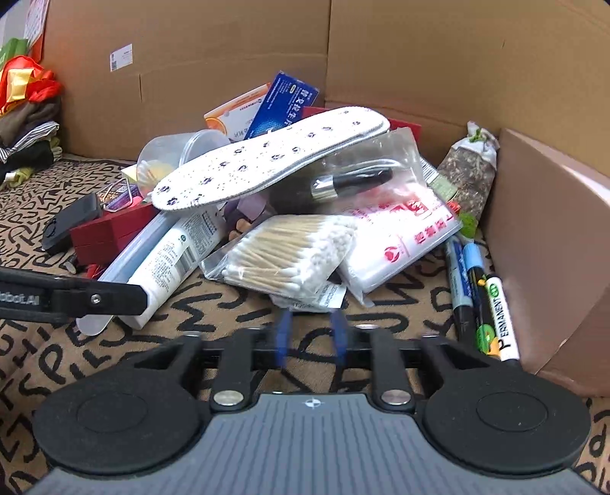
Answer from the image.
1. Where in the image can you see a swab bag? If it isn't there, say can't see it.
(286, 259)
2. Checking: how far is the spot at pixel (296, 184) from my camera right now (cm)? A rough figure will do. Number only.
23
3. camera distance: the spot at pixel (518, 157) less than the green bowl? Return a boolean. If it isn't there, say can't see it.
can't see it
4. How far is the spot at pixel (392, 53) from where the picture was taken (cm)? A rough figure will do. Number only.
27
